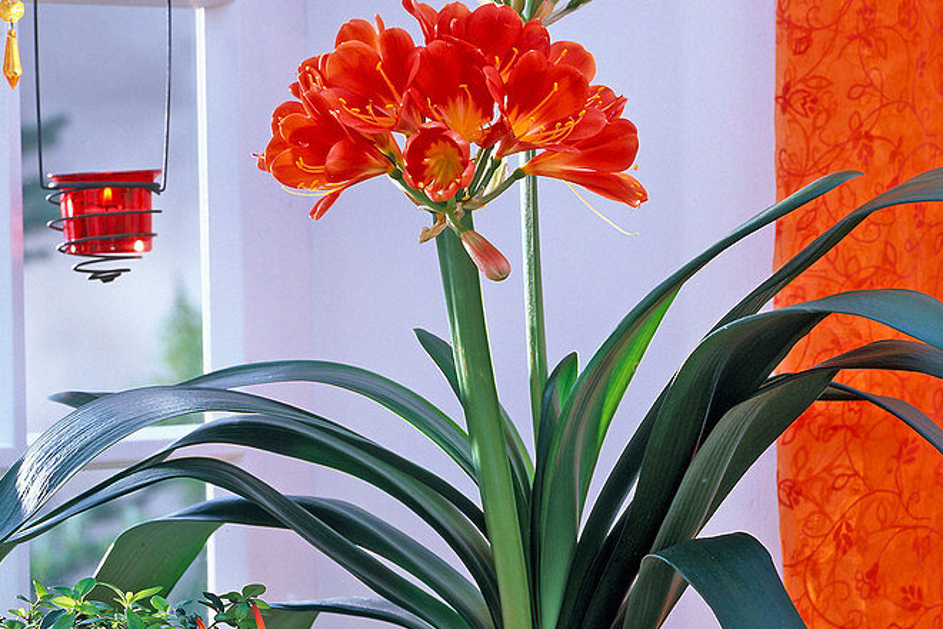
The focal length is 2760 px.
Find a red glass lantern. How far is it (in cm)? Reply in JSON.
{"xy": [106, 212], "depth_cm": 191.6}
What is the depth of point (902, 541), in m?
1.92
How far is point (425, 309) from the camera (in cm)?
216.0
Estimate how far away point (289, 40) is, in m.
2.17
